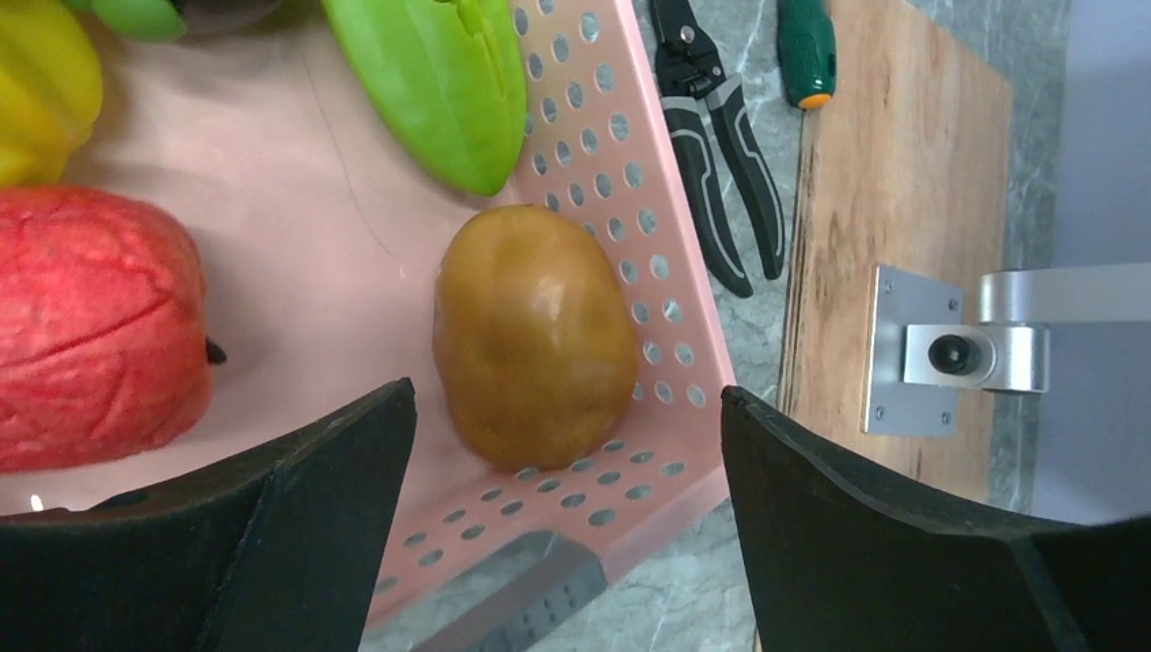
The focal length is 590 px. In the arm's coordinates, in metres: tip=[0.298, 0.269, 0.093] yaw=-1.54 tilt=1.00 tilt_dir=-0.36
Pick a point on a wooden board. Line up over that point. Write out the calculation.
Wooden board: at (896, 178)
Where the gripper would land: (505, 386)
Gap right in the picture ≈ 0.277 m
Gap up in the picture ≈ 0.113 m
Picture right, in the arm's axes = (cos(yaw), sin(yaw)) = (cos(-1.54), sin(-1.54)) = (0.031, -1.000)
Picture up, in the arm's axes = (-sin(yaw), cos(yaw)) = (1.000, 0.031)
Move = gap right · picture right + gap up · picture up = 0.277 · (0.031, -1.000) + 0.113 · (1.000, 0.031) = (0.122, -0.273) m
Goal = tip + move = (0.298, 0.269) + (0.122, -0.273) = (0.420, -0.004) m
Length of the move = √(0.122² + (-0.273)²) = 0.299 m
Lined up already (within 0.02 m)? 0.299 ≥ 0.02, so no
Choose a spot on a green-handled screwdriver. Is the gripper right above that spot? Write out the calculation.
Green-handled screwdriver: at (805, 46)
Where the gripper would land: (505, 386)
Gap right in the picture ≈ 0.181 m
Gap up in the picture ≈ 0.166 m
Picture right, in the arm's axes = (cos(yaw), sin(yaw)) = (cos(-1.54), sin(-1.54)) = (0.031, -1.000)
Picture up, in the arm's axes = (-sin(yaw), cos(yaw)) = (1.000, 0.031)
Move = gap right · picture right + gap up · picture up = 0.181 · (0.031, -1.000) + 0.166 · (1.000, 0.031) = (0.172, -0.176) m
Goal = tip + move = (0.298, 0.269) + (0.172, -0.176) = (0.470, 0.093) m
Length of the move = √(0.172² + (-0.176)²) = 0.246 m
Lined up (within 0.02 m)? 0.246 ≥ 0.02, so no
